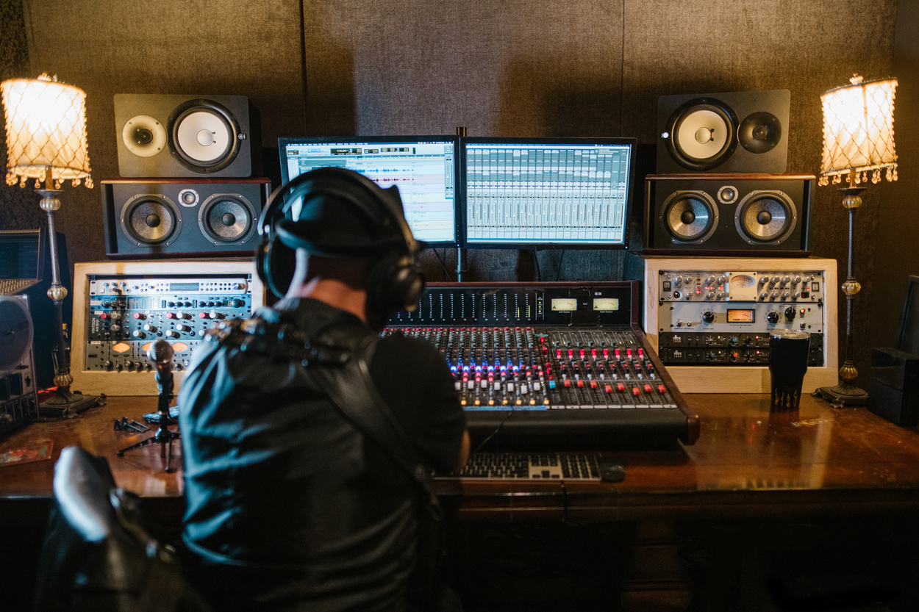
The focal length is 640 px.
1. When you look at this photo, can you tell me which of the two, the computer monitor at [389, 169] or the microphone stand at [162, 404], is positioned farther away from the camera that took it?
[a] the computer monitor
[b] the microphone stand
a
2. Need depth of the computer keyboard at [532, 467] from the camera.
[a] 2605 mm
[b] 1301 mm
b
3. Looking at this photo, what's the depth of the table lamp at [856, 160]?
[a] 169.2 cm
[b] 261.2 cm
a
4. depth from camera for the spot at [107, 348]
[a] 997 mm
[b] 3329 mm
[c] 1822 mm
c
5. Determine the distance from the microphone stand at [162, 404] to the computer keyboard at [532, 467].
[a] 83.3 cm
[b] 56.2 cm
a
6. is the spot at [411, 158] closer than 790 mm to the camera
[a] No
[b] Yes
a
